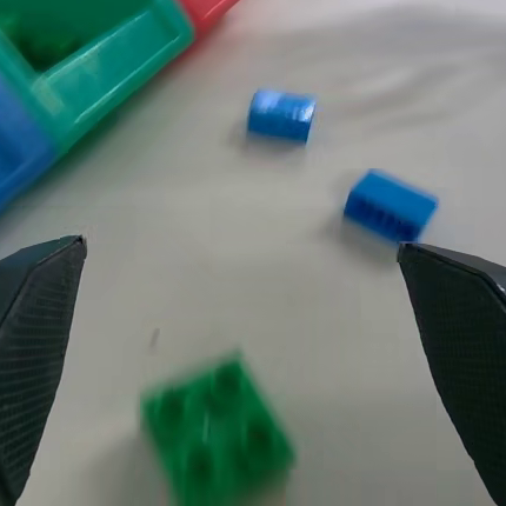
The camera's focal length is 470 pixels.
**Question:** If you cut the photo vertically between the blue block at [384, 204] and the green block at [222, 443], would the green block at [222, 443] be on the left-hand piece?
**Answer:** yes

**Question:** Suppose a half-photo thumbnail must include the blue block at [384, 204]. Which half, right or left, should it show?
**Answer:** right

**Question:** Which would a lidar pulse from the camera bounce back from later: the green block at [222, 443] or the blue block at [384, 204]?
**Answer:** the blue block

